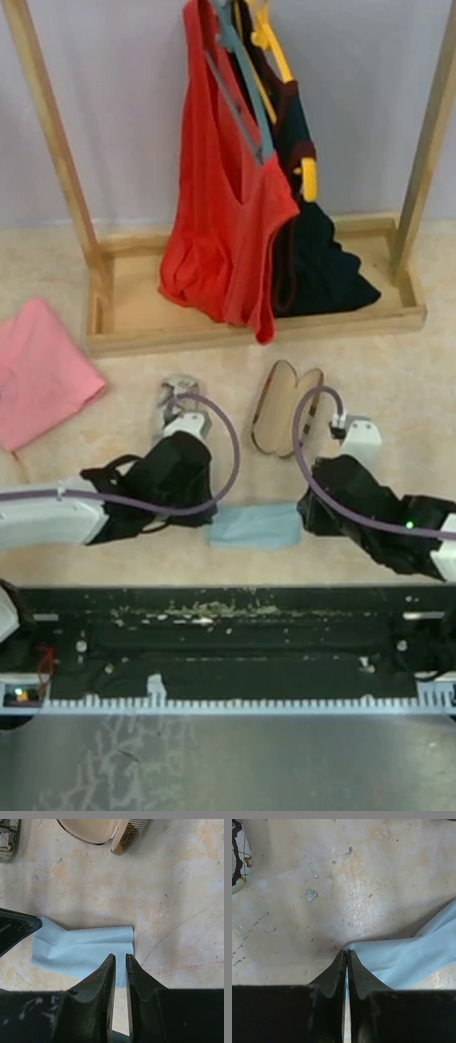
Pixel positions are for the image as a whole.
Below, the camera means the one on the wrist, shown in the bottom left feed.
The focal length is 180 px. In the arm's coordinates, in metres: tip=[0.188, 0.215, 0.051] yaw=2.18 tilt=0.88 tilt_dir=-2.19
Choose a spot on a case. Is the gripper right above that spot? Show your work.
Case: at (93, 831)
Spot straight below the gripper: (137, 949)
Offset right in the picture ≈ -0.040 m
Offset up in the picture ≈ 0.117 m
Picture right, in the arm's axes = (cos(yaw), sin(yaw)) = (cos(2.18), sin(2.18)) = (-0.572, 0.820)
Picture up, in the arm's axes = (-sin(yaw), cos(yaw)) = (-0.820, -0.572)
Move = offset right * picture right + offset up * picture up = -0.040 * (-0.572, 0.820) + 0.117 * (-0.820, -0.572) = (-0.073, -0.100) m
Goal = tip + move = (0.188, 0.215) + (-0.073, -0.100) = (0.115, 0.115) m
Distance to move = sqrt((-0.073)^2 + (-0.100)^2) = 0.124 m
Lined up (within 0.02 m)? 0.124 >= 0.02, so no
